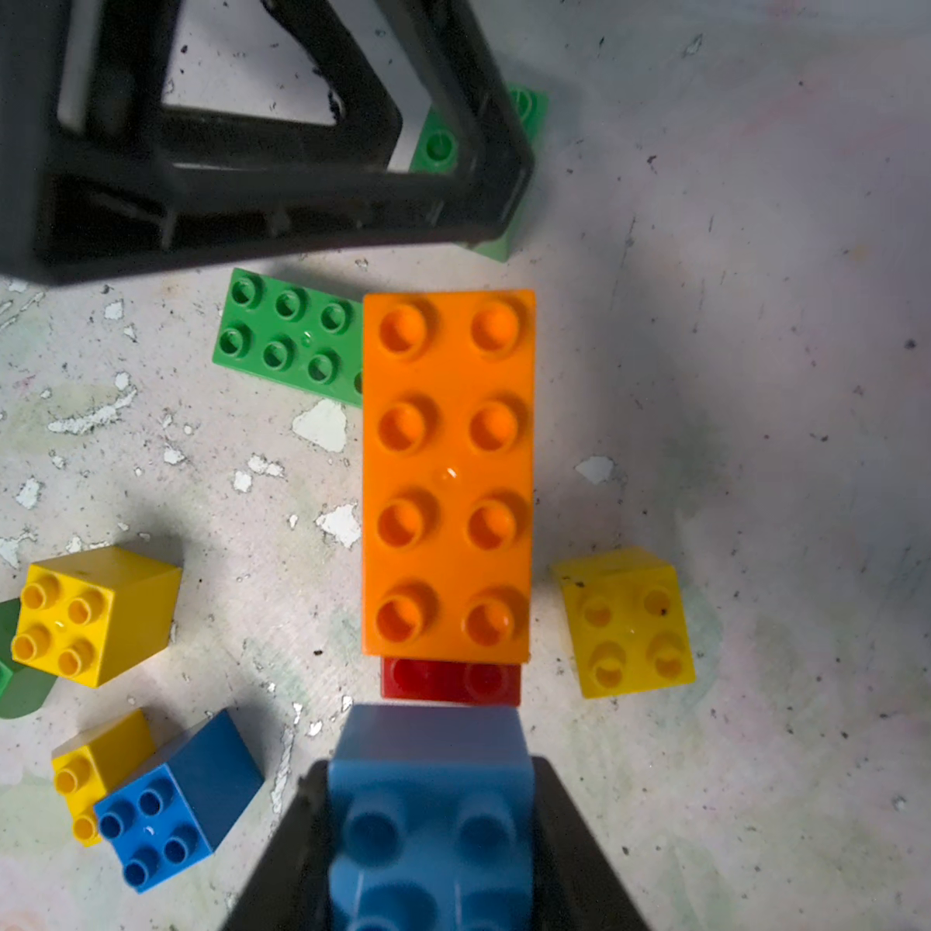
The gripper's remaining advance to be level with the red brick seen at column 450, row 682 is 0.016 metres.
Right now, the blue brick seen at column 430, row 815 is 0.017 metres from the gripper tips.
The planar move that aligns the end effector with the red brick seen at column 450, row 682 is 0.006 metres right and 0.006 metres up.
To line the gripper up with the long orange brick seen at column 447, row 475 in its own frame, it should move 0.005 metres right and 0.047 metres up.
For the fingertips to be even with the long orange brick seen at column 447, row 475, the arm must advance 0.022 metres.
